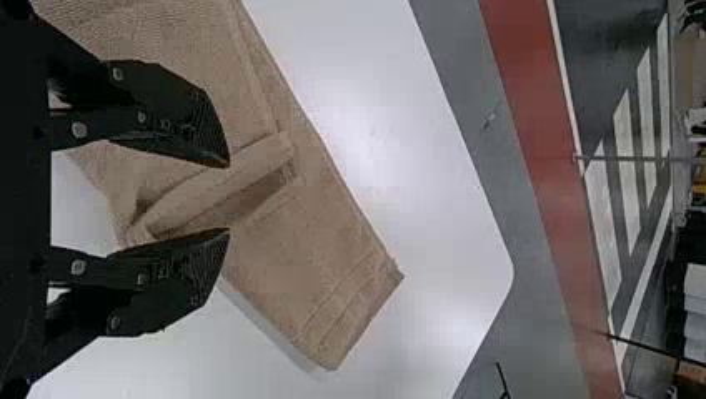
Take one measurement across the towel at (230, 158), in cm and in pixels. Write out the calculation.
True size ≈ 19.5 cm
Edge pixels: (114, 227), (305, 114)
Size in the image = √((305 − 114)² + (227 − 114)²) = 222 px
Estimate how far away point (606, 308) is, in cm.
400.1
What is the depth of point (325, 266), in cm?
41.2
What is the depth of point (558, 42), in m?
2.65
